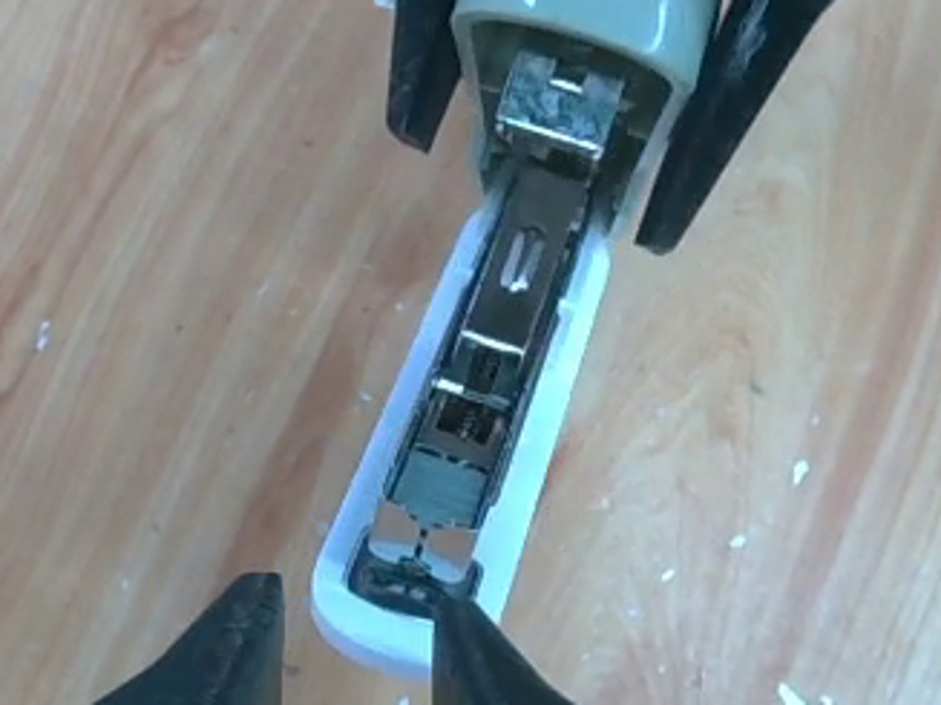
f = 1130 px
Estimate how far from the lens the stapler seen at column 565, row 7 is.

11.7cm

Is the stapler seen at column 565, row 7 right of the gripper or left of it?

Right

